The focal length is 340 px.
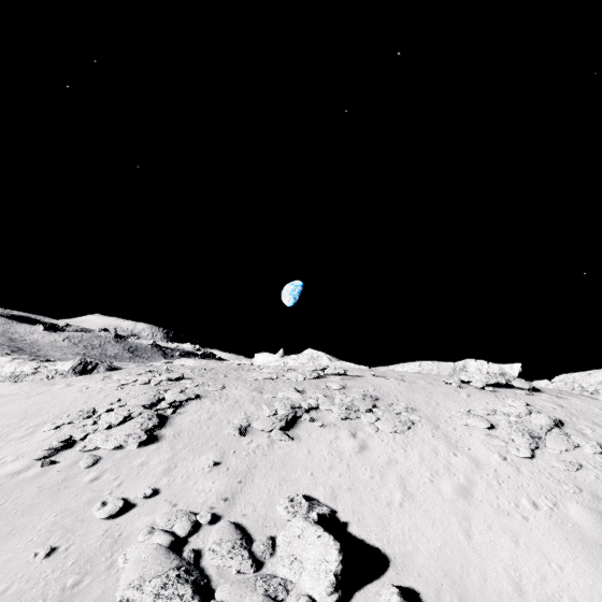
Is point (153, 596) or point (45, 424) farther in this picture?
point (45, 424)

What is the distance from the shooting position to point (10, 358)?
34124 millimetres

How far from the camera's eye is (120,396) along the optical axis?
2464 centimetres

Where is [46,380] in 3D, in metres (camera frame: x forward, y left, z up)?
(33.76, 24.36, -7.68)

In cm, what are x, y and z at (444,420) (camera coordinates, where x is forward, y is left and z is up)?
(1916, -797, -669)

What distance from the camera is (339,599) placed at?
9427mm

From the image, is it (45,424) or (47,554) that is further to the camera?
(45,424)

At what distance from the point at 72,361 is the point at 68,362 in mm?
642

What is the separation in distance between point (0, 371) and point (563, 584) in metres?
43.5

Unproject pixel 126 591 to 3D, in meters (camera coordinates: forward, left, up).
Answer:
(9.44, 4.59, -7.69)

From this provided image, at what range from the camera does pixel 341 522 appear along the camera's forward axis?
482 inches

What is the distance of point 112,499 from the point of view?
42.2 ft

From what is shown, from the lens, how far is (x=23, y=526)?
11940 millimetres

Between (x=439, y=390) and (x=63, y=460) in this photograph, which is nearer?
(x=63, y=460)

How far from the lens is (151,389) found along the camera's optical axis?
25.7 meters

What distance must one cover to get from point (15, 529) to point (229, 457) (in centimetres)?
737

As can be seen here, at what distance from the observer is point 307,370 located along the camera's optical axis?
28.3 metres

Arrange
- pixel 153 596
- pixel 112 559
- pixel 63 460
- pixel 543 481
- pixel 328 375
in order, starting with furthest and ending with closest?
pixel 328 375 > pixel 63 460 > pixel 543 481 > pixel 112 559 > pixel 153 596

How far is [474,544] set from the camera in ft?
37.6

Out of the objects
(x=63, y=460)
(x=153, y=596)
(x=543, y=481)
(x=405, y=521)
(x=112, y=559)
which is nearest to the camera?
(x=153, y=596)

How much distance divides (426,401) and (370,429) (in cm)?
543

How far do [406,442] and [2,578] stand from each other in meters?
15.3

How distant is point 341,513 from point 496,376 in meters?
17.5
